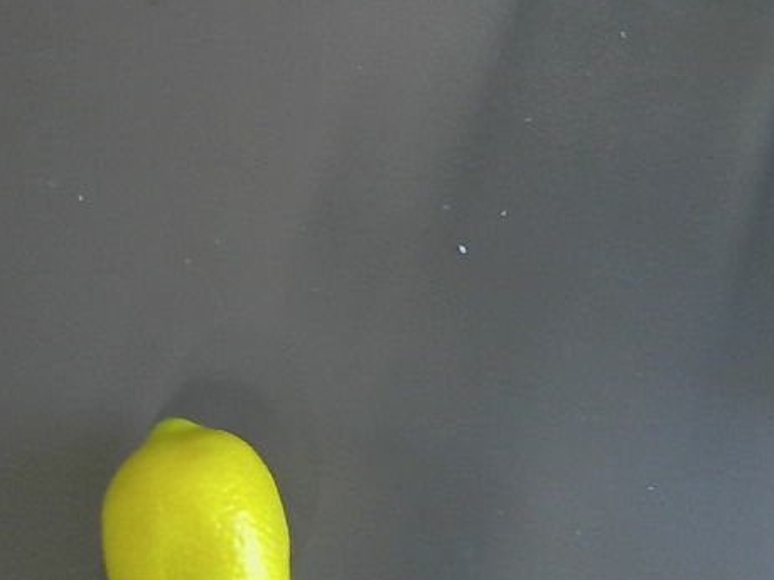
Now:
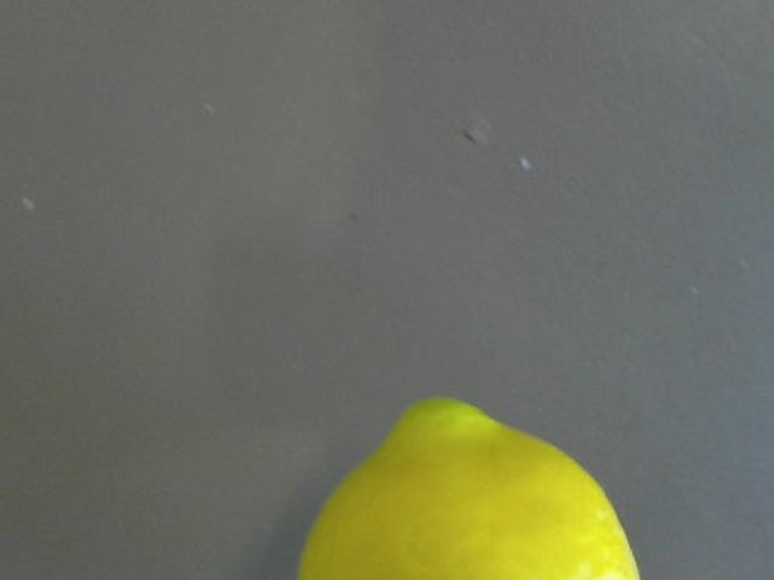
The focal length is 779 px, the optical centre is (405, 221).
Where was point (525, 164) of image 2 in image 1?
[80, 198]
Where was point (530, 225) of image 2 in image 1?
[85, 234]
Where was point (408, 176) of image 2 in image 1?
[10, 214]
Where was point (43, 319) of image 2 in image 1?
out of view
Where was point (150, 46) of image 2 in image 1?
out of view
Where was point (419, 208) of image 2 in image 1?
[17, 233]
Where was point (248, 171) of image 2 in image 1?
out of view
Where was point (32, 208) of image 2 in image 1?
out of view
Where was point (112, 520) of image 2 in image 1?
out of view
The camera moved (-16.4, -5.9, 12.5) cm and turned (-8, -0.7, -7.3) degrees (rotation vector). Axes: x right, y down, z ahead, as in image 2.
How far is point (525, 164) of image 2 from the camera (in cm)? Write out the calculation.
Same point in image 1: (80, 198)
Lens distortion: small
With the camera's turn undone = (80, 198) rotated by (8, 0.7, 7.3) degrees = (98, 47)
Parallax in x = 98 − 525 = -427 px
Pixels from centre = 98 − 405 = -307 px
Depth = (focal length × move right − pixels from centre × move ahead) ÷ parallax = (779 × (-16.4) − (-307) × 12.5) ÷ (-427) = (-12775.6 − (-3837.5)) ÷ (-427) = -8938.1 ÷ (-427) = 20.9 cm
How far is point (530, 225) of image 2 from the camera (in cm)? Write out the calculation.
Same point in image 1: (85, 234)
Lens distortion: small
With the camera's turn undone = (85, 234) rotated by (8, 0.7, 7.3) degrees = (100, 85)
Parallax in x = 100 − 530 = -430 px
Pixels from centre = 100 − 405 = -305 px
Depth = (focal length × move right − pixels from centre × move ahead) ÷ parallax = (779 × (-16.4) − (-305) × 12.5) ÷ (-430) = (-12775.6 − (-3812.5)) ÷ (-430) = -8963.1 ÷ (-430) = 20.8 cm
